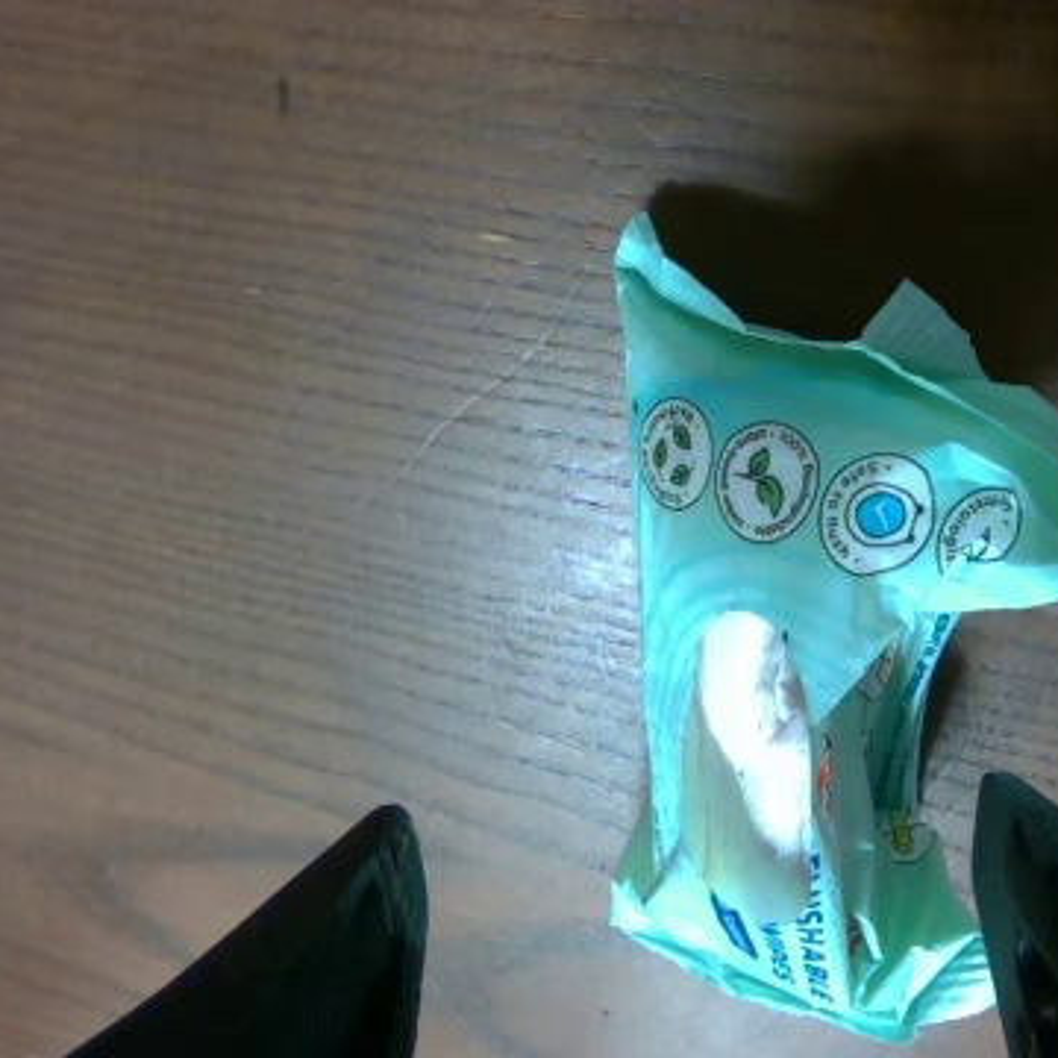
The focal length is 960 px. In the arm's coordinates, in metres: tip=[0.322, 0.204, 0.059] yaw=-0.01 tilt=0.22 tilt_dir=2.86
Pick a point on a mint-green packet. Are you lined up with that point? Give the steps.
Mint-green packet: pixel (871, 489)
Spot straight below the gripper: (717, 722)
Offset right in the picture: about 0.017 m
Offset up in the picture: about 0.032 m
Picture right, in the arm's axes = (cos(yaw), sin(yaw)) = (cos(-0.01), sin(-0.01)) = (1.000, -0.010)
Picture up, in the arm's axes = (-sin(yaw), cos(yaw)) = (0.010, 1.000)
Move = offset right * picture right + offset up * picture up = 0.017 * (1.000, -0.010) + 0.032 * (0.010, 1.000) = (0.017, 0.032) m
New position = tip + move = (0.322, 0.204) + (0.017, 0.032) = (0.339, 0.236) m
Length of the move = sqrt(0.017^2 + 0.032^2) = 0.036 m
Lined up (within 0.02 m)? 0.036 >= 0.02, so no
